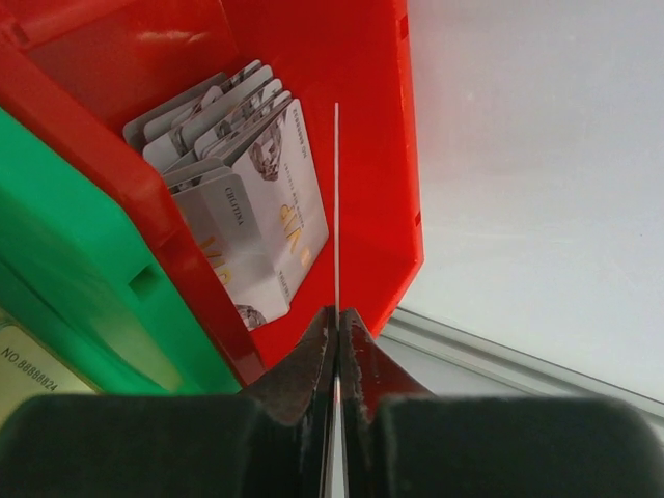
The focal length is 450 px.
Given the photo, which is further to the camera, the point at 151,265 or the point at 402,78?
the point at 402,78

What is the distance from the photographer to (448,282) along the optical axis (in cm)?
35.2

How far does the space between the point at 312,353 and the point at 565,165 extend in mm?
153

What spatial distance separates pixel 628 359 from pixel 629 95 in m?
0.24

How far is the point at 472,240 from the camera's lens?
281 mm

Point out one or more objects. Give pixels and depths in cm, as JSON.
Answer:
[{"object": "thin card", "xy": [336, 206], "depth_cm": 22.9}]

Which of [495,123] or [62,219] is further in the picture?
[495,123]

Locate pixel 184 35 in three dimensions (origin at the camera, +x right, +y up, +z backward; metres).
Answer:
(-0.054, 0.078, -0.166)

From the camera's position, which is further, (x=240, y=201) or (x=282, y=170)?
(x=282, y=170)

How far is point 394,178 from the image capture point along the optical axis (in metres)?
0.20

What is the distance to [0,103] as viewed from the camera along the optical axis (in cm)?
8.1

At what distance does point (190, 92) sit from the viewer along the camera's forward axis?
0.562 feet

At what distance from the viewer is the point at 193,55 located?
0.564 ft

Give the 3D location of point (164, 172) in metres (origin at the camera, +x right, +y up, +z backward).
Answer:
(-0.058, 0.026, -0.155)

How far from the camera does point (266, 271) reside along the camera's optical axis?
199mm

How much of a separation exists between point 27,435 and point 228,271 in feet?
0.50

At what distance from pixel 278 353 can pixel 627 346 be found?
24.3cm

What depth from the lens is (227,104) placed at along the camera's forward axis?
0.579ft
